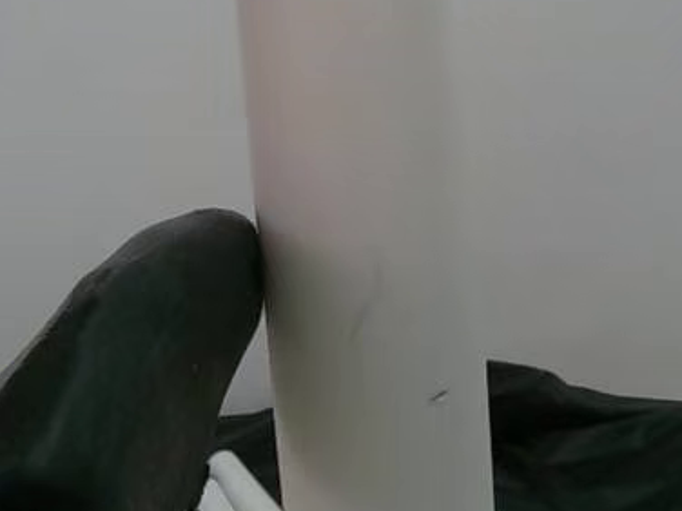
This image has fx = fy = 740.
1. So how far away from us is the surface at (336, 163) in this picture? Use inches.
About 4 in
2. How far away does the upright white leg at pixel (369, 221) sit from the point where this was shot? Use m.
About 0.09 m
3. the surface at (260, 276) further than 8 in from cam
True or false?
False
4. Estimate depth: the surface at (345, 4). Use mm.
About 87 mm
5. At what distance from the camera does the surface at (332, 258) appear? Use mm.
About 94 mm
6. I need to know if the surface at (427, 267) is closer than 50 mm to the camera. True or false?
False
